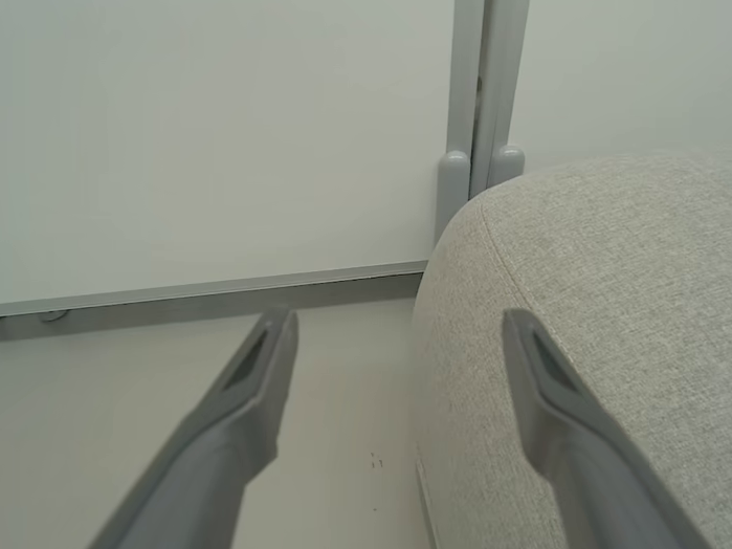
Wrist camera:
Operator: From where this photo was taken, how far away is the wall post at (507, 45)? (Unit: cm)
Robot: I'd estimate 57.2 centimeters.
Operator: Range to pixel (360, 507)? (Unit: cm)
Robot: Approximately 51.1 centimeters.
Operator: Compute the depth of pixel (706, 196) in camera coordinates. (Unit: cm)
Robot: Roughly 28.6 centimeters from the viewpoint.
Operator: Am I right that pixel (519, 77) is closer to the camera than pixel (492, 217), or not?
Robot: no
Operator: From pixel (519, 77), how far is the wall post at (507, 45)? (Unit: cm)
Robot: 3.8 centimeters
